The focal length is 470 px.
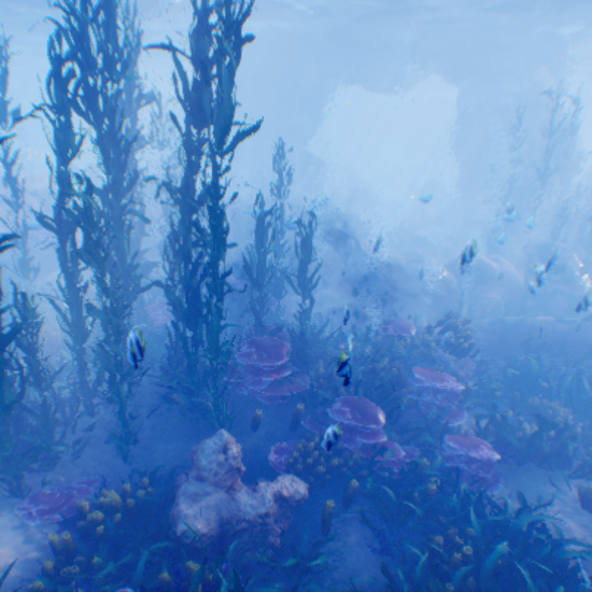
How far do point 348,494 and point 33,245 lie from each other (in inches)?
723

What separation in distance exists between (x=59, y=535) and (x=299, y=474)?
413 cm

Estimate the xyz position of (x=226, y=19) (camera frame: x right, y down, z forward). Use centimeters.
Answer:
(-94, -352, 648)

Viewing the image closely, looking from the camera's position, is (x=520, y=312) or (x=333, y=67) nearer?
(x=520, y=312)

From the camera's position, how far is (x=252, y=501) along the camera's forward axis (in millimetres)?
7159

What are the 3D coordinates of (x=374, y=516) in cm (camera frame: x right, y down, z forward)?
(137, 392, 806)

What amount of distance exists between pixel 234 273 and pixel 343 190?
114 ft

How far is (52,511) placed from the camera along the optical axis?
24.3ft

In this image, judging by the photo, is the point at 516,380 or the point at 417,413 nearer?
the point at 417,413

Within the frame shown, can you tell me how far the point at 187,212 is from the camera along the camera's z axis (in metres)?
8.11

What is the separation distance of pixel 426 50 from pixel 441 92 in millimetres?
41589

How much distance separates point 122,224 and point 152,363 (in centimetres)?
408

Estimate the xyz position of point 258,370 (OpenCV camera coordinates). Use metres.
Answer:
(-0.80, 1.58, 9.53)

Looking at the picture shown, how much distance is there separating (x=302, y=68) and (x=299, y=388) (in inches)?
1195

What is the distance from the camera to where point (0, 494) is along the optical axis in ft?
24.6

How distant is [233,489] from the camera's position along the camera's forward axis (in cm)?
770

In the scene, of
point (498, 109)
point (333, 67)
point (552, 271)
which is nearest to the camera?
point (552, 271)

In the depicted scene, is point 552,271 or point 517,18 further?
point 517,18

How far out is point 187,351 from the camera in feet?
28.4

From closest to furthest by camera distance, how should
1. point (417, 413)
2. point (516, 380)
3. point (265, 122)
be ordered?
point (417, 413), point (516, 380), point (265, 122)

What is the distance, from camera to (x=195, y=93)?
757 cm

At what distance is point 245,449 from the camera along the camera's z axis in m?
8.82

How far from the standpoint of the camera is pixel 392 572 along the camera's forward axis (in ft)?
22.8
